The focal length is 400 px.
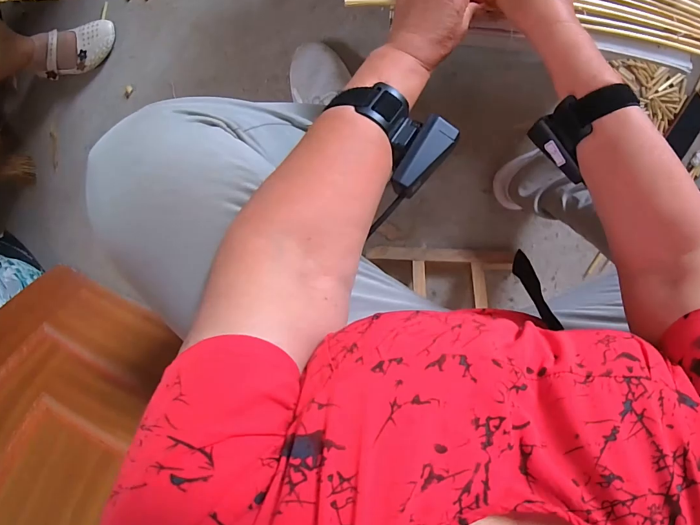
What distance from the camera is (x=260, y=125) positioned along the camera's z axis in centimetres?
31.9

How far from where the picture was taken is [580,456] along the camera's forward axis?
149 millimetres

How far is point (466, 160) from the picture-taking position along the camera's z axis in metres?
0.63

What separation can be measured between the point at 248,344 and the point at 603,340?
0.657 feet

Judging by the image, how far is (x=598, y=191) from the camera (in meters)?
0.26

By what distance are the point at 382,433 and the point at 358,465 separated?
0.02 meters

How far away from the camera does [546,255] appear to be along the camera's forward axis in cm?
68.9

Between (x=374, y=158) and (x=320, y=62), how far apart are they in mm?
350

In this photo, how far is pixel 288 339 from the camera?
0.22 meters

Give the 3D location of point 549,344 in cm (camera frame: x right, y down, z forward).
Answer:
(11.3, 5.0, 20.7)

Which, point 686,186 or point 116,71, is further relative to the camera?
point 116,71

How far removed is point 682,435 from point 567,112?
0.25 metres

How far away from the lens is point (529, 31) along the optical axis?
25.6 cm

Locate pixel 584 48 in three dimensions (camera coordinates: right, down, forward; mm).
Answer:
(174, -167, 234)

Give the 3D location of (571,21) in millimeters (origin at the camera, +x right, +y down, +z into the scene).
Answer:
(168, -196, 239)

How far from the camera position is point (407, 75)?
302 mm

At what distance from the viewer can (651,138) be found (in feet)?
0.68

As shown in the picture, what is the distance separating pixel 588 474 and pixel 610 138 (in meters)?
0.23

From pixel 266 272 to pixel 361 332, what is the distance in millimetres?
65
